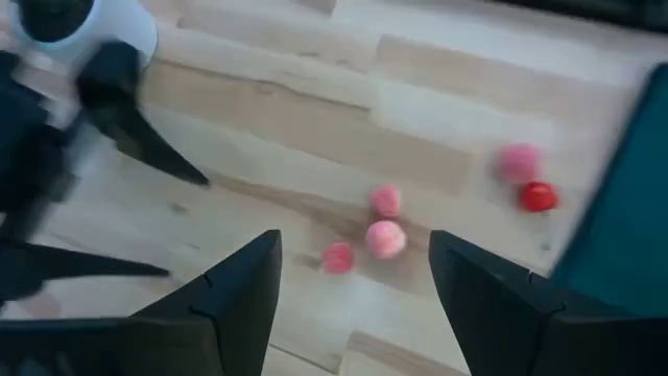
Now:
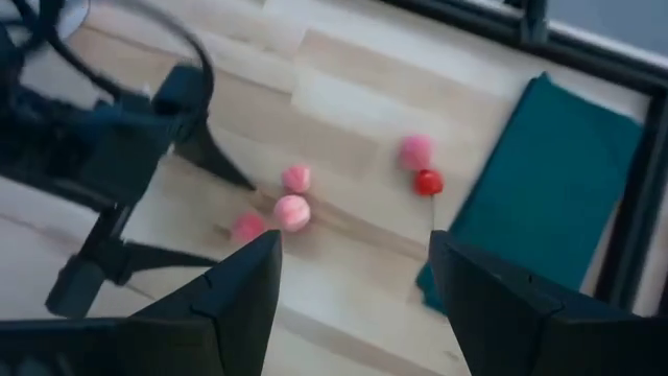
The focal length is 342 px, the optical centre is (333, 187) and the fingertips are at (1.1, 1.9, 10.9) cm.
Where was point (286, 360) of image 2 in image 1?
out of view
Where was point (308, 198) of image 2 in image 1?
[402, 222]
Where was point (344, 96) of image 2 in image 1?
[430, 106]
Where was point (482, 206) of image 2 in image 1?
[607, 222]
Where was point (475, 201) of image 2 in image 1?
[598, 216]
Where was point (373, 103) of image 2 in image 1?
[463, 111]
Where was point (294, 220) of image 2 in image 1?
[390, 249]
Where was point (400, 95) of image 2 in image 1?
[494, 99]
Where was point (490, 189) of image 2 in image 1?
[614, 202]
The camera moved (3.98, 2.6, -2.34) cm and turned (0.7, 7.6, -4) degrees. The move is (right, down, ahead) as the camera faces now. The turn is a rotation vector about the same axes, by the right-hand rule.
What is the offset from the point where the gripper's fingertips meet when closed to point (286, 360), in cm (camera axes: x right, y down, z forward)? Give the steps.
Same point in image 1: out of view, so can't triangulate
Depth by eye ≈ 30.4 cm
Right of the camera ≈ -4.2 cm
Down from the camera ≈ 15.6 cm
From the fingertips = (right, down, depth) - fingertips = (-4.2, 15.6, 30.4) - (1.1, 1.9, 10.9) = (-5.3, 13.7, 19.5) cm
If I closed now, would that point be between the fingertips? no
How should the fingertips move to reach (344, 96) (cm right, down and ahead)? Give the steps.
Same point in image 1: (430, 106)
Lens distortion: small
Corrected for the turn = (430, 106) rotated by (-0.7, -7.6, 4) degrees = (387, 118)
Shift in x = 387 - 344 = 43 px
Pixels from centre = 387 - 333 = 54 px
Depth = (focal length × move right - pixels from centre × move ahead) / shift = (342 × 3.98 - 54 × (-2.34)) / 43 = (1361.16 - (-126.36)) / 43 = 1487.52 / 43 = 34.6 cm
Right of the camera = (x - centre x) × depth / focal length = (344 - 333) × 34.6 / 342 = 1.1 cm
Down from the camera = (y - centre y) × depth / focal length = (96 - 187) × 34.6 / 342 = -9.2 cm
From the fingertips = (right, down, depth) - fingertips = (1.1, -9.2, 34.6) - (1.1, 1.9, 10.9) = (0.0, -11.1, 23.7) cm
If I closed now, would that point be between the fingertips? no
